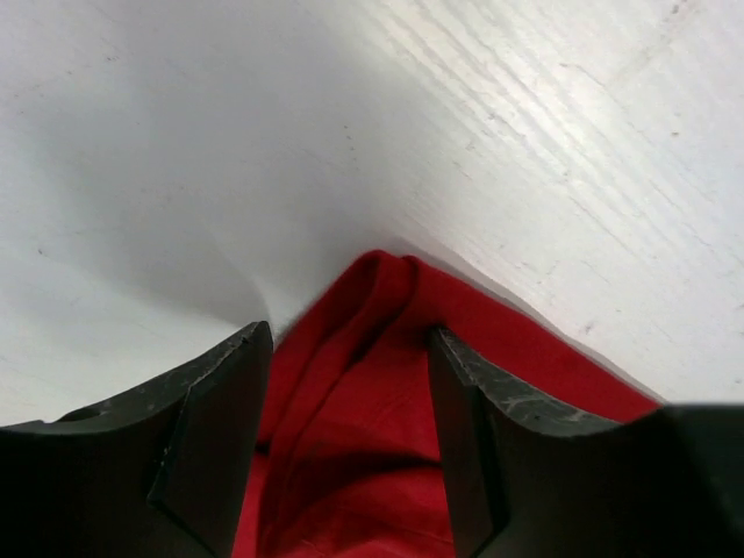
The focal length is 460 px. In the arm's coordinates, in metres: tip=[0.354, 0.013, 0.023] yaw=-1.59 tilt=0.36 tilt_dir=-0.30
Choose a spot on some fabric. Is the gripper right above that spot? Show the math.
Fabric: pixel (344, 485)
Spot straight below the gripper: (346, 332)
Gap right in the image ~ -0.003 m
Gap up in the image ~ -0.065 m
Image right, in the arm's axes = (cos(yaw), sin(yaw)) = (cos(-1.59), sin(-1.59)) = (-0.019, -1.000)
Image up, in the arm's axes = (-sin(yaw), cos(yaw)) = (1.000, -0.019)
Move = gap right * image right + gap up * image up = -0.003 * (-0.019, -1.000) + (-0.065) * (1.000, -0.019) = (-0.065, 0.004) m
Goal = tip + move = (0.354, 0.013) + (-0.065, 0.004) = (0.289, 0.017) m
Distance to move = sqrt((-0.065)**2 + 0.004**2) = 0.065 m
Lined up (within 0.02 m)? 0.065 >= 0.02, so no
